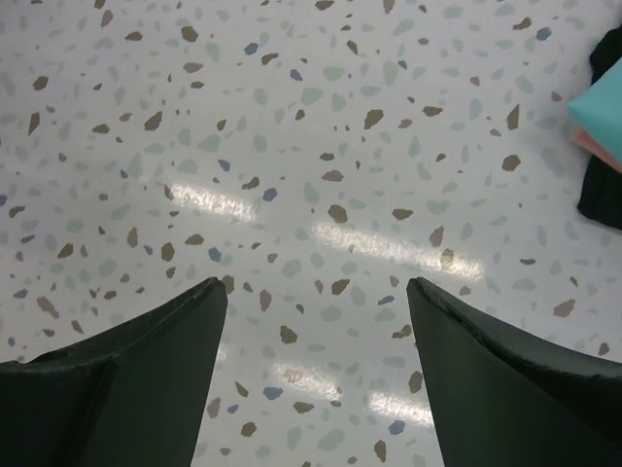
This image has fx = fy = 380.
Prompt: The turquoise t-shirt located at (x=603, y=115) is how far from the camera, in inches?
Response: Along the camera's viewing axis, the turquoise t-shirt located at (x=603, y=115) is 11.5 inches out.

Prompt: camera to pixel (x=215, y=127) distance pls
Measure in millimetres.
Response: Looking through the camera, pixel (x=215, y=127) is about 395 millimetres away.

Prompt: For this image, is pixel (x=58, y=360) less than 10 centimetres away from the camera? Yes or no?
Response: yes

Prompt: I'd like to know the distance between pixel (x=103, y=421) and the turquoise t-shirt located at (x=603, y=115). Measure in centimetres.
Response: The segment joining pixel (x=103, y=421) and the turquoise t-shirt located at (x=603, y=115) has a length of 36.5 centimetres.

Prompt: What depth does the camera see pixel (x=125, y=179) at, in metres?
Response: The estimated depth of pixel (x=125, y=179) from the camera is 0.398 metres.

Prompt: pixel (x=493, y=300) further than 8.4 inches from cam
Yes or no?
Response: yes

